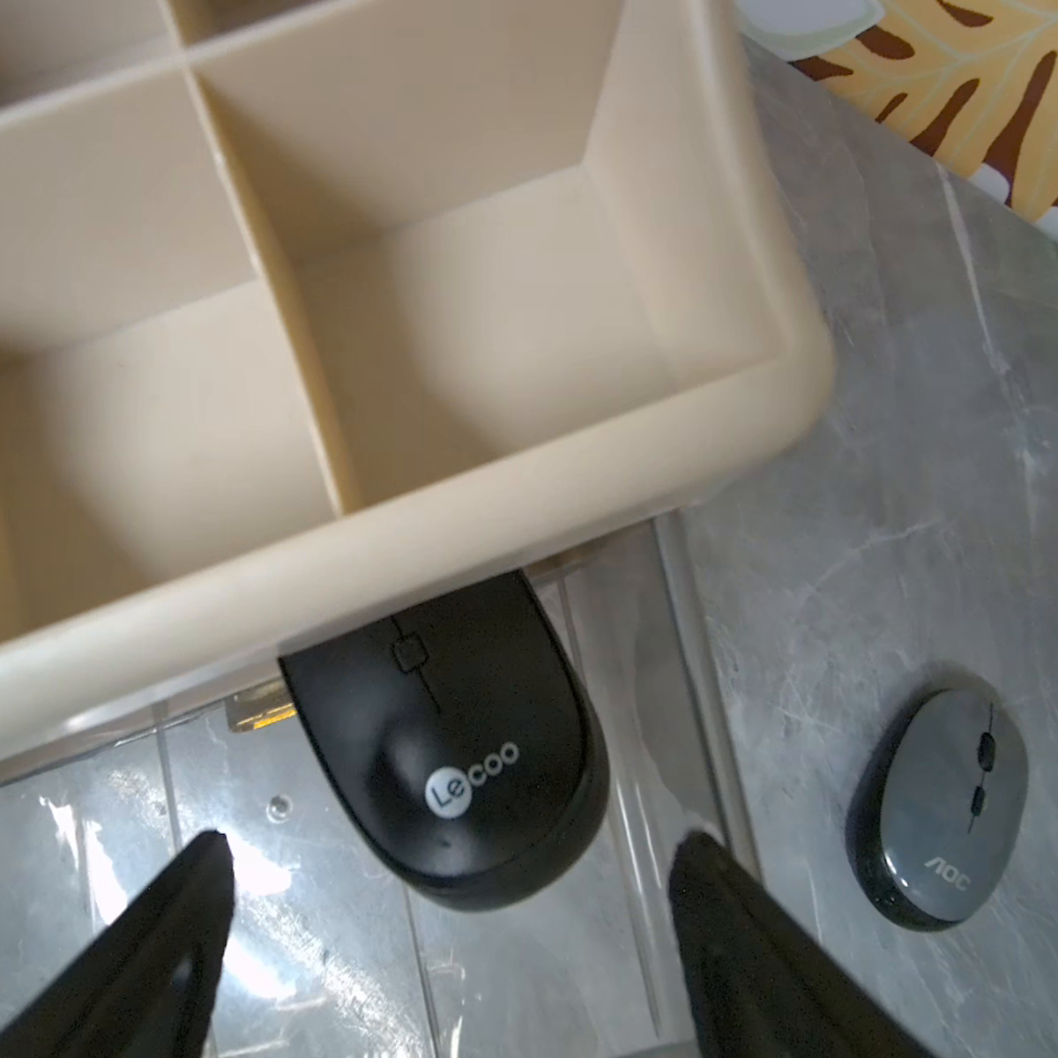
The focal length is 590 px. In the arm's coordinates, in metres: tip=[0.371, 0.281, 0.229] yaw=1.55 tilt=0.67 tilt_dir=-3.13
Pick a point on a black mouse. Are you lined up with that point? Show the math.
Black mouse: at (458, 761)
Going straight down, the gripper lands at: (455, 824)
Error right in the image ~ 0.001 m
Error up in the image ~ 0.011 m
Image right, in the arm's axes = (cos(yaw), sin(yaw)) = (cos(1.55), sin(1.55)) = (0.021, 1.000)
Image up, in the arm's axes = (-sin(yaw), cos(yaw)) = (-1.000, 0.021)
Move = error right * image right + error up * image up = 0.001 * (0.021, 1.000) + 0.011 * (-1.000, 0.021) = (-0.011, 0.001) m
Goal = tip + move = (0.371, 0.281) + (-0.011, 0.001) = (0.360, 0.282) m
Length of the move = sqrt((-0.011)**2 + 0.001**2) = 0.011 m
Lined up (within 0.02 m)? 0.011 < 0.02, so yes
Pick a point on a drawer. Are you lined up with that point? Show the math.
Drawer: at (118, 825)
Going straight down, the gripper lands at: (455, 824)
Error right in the image ~ -0.177 m
Error up in the image ~ -0.051 m
Image right, in the arm's axes = (cos(yaw), sin(yaw)) = (cos(1.55), sin(1.55)) = (0.021, 1.000)
Image up, in the arm's axes = (-sin(yaw), cos(yaw)) = (-1.000, 0.021)
Move = error right * image right + error up * image up = -0.177 * (0.021, 1.000) + (-0.051) * (-1.000, 0.021) = (0.047, -0.178) m
Goal = tip + move = (0.371, 0.281) + (0.047, -0.178) = (0.418, 0.103) m
Length of the move = sqrt(0.047**2 + (-0.178)**2) = 0.184 m
Lined up (within 0.02 m)? 0.184 >= 0.02, so no
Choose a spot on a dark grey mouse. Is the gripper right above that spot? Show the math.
Dark grey mouse: at (938, 805)
Going straight down, the gripper lands at: (455, 824)
Error right in the image ~ 0.216 m
Error up in the image ~ -0.029 m (measured in the arm's xy plane; from this camera angle, the point appears above the landing spot)
Image right, in the arm's axes = (cos(yaw), sin(yaw)) = (cos(1.55), sin(1.55)) = (0.021, 1.000)
Image up, in the arm's axes = (-sin(yaw), cos(yaw)) = (-1.000, 0.021)
Move = error right * image right + error up * image up = 0.216 * (0.021, 1.000) + (-0.029) * (-1.000, 0.021) = (0.034, 0.215) m
Goal = tip + move = (0.371, 0.281) + (0.034, 0.215) = (0.405, 0.496) m
Length of the move = sqrt(0.034**2 + 0.215**2) = 0.218 m
Lined up (within 0.02 m)? 0.218 >= 0.02, so no
